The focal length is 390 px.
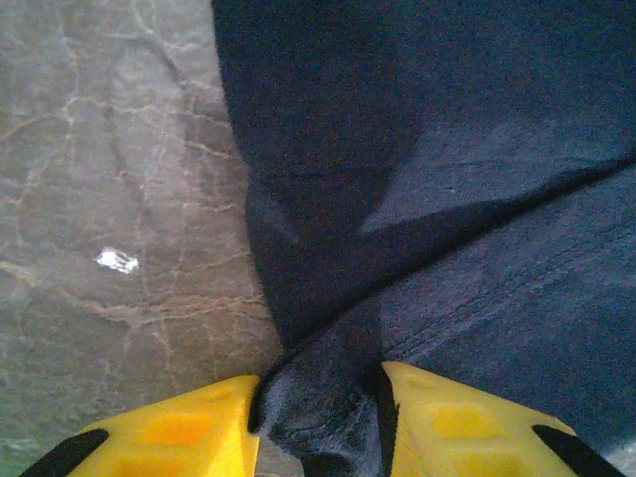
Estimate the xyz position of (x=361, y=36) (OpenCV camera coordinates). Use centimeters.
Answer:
(1.0, -4.3, 8.1)

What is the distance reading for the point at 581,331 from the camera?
10.4 centimetres

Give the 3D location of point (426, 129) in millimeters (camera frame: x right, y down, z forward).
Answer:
(25, -24, 87)

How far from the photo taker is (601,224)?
98 millimetres

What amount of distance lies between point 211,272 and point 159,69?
4.3 cm

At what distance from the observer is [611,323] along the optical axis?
0.344 feet

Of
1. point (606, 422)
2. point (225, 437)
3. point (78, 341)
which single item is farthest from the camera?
point (606, 422)

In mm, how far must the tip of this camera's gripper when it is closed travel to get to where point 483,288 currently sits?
47

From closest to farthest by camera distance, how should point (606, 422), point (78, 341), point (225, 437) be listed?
point (225, 437), point (78, 341), point (606, 422)

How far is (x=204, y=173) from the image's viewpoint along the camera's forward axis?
81 millimetres

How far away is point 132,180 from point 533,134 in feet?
0.297

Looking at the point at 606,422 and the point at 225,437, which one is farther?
the point at 606,422

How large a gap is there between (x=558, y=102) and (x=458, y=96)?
0.025 m

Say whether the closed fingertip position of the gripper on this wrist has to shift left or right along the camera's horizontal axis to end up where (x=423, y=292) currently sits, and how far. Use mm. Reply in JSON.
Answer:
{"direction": "right", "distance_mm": 26}

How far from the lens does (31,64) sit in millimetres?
73

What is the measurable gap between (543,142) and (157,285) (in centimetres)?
9.5

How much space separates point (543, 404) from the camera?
0.350 feet

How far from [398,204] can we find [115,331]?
0.070 metres

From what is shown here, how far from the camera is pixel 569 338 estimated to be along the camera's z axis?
104mm

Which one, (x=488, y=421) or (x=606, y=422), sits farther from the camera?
(x=606, y=422)

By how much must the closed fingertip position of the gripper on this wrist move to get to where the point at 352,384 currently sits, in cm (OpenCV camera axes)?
(0.9, 0.1, 0.4)

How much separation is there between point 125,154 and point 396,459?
3.07 inches

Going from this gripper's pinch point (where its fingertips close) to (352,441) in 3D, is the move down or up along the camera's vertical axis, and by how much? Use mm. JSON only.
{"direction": "down", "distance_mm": 18}

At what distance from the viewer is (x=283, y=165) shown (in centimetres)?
8.4

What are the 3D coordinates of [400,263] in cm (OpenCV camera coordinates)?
(2.1, 0.6, 9.4)

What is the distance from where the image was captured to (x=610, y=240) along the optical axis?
0.325 ft
